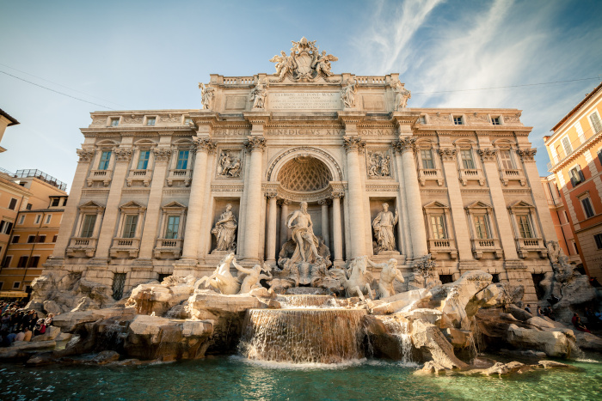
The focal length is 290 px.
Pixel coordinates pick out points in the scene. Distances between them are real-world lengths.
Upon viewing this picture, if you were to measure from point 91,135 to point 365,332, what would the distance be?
23.0 meters

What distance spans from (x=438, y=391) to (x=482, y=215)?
52.4 feet

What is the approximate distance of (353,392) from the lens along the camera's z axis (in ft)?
21.8

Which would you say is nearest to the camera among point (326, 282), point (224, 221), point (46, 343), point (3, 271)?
point (46, 343)

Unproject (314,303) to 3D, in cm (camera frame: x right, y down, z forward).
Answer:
(57, 440, 1241)

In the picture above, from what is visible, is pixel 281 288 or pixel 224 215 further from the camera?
pixel 224 215

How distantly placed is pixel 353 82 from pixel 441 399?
64.0ft

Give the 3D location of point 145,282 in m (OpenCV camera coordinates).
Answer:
(-9.37, 4.98, 17.56)

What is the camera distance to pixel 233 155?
20.2 m

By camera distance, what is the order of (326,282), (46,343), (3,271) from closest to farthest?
(46,343)
(326,282)
(3,271)

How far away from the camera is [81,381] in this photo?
7180mm

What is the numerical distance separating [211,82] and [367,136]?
12.1 meters

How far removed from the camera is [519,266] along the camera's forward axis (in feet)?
58.5

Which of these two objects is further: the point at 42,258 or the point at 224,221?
the point at 42,258

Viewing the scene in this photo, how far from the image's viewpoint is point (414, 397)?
6316 millimetres

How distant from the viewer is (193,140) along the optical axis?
785 inches

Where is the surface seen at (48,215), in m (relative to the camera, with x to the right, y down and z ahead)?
(-25.21, 1.46, 29.08)

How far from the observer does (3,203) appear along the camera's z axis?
88.4 feet

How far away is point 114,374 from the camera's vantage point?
779 centimetres

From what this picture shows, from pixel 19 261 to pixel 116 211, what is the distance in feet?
57.7

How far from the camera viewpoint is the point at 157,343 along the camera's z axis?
30.3 feet

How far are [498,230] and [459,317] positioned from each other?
1129 cm

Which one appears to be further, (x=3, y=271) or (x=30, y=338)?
(x=3, y=271)
